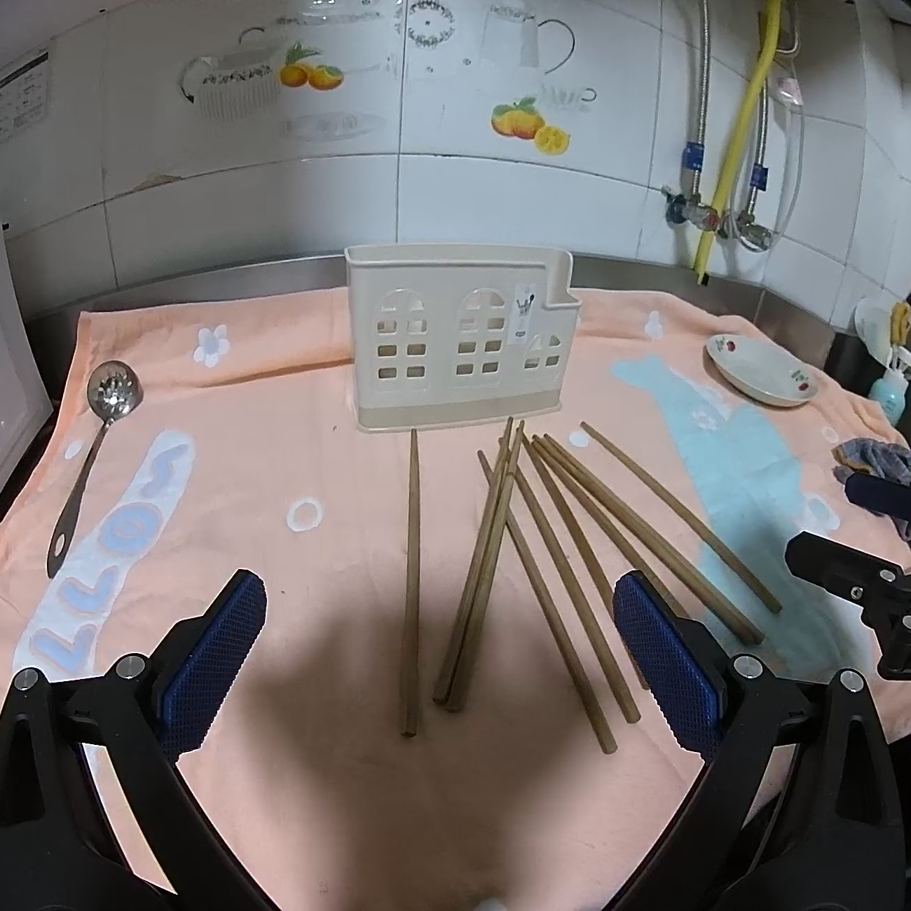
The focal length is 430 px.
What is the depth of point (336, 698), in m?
0.182
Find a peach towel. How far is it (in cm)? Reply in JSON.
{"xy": [268, 449], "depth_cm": 33.1}
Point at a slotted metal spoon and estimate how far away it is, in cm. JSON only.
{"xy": [115, 390], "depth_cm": 35.2}
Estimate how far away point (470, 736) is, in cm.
17.1
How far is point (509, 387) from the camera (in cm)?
36.3
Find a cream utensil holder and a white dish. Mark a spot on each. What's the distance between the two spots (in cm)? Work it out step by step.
Cream utensil holder: pixel (460, 337), depth ≈ 32.0 cm
White dish: pixel (762, 368), depth ≈ 50.4 cm
Gap across the image ≈ 46.6 cm
Depth gap = 50.4 - 32.0 = 18.4 cm
Distance = √(gap across the image² + depth gap²) = √(46.6² + 18.4²) = 50.1 cm
